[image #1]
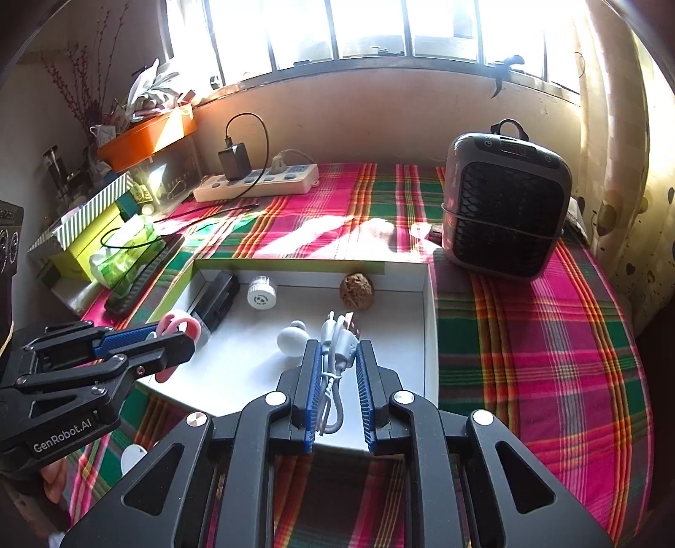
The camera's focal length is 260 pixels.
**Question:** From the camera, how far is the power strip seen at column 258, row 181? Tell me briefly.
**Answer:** About 15.8 in.

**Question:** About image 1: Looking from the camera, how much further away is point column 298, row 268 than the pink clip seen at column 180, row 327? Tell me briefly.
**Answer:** About 4.1 in.

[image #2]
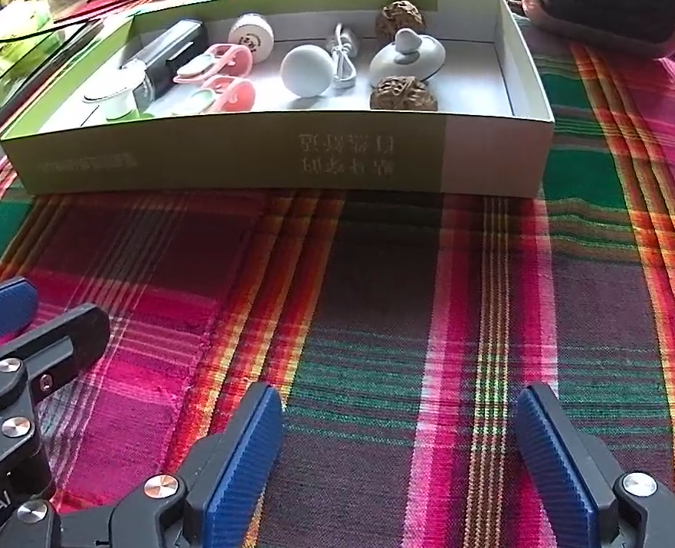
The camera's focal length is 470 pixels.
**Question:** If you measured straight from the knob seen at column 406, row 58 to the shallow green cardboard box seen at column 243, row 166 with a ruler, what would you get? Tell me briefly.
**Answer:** Around 3.8 in, point to point.

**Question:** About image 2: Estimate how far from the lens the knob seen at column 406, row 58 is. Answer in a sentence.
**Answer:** It's roughly 8.1 in from the lens.

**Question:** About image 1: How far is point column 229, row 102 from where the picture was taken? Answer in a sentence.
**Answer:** It's about 17.9 in away.

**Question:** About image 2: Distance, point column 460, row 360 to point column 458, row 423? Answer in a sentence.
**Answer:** It comes to 0.8 in.

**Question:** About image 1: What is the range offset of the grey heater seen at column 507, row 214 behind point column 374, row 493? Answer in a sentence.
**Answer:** It's 2.1 in farther away.

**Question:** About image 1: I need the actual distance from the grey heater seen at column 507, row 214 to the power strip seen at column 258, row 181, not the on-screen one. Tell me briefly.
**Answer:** Just about 14.6 in.

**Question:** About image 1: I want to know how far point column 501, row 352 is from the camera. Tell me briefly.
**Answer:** Estimated at 6.8 in.

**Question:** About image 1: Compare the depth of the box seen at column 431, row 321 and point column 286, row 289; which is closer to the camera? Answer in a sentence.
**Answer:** Pretty sure it's the box seen at column 431, row 321.

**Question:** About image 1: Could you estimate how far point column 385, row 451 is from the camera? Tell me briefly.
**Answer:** Roughly 2.6 in.

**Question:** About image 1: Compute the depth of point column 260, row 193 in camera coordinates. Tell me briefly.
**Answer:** Roughly 16.3 in from the viewpoint.

